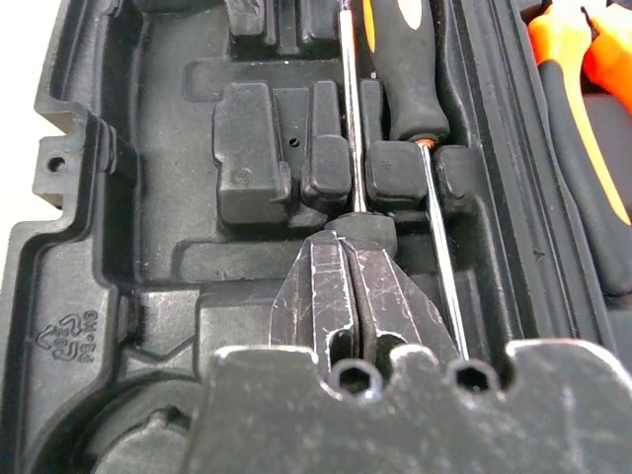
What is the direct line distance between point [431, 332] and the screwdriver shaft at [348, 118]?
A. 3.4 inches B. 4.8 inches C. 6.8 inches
A
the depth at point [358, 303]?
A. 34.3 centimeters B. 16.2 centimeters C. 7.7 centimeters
C
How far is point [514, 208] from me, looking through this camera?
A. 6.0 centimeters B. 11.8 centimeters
B
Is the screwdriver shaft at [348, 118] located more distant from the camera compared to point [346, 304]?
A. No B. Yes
B
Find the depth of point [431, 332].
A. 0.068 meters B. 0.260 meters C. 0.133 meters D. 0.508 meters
A
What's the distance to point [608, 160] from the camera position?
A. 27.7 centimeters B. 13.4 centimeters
B
